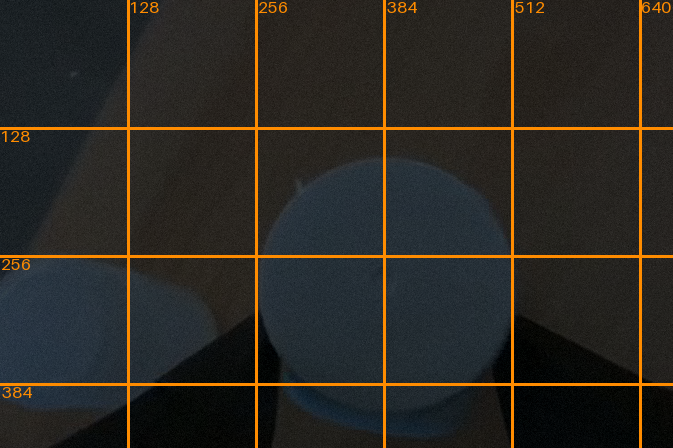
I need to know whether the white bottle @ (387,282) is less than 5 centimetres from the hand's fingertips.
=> Yes
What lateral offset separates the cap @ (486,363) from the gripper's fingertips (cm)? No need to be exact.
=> Right: 1 centimetre
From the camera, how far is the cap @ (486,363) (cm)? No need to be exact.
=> Approx. 8 centimetres
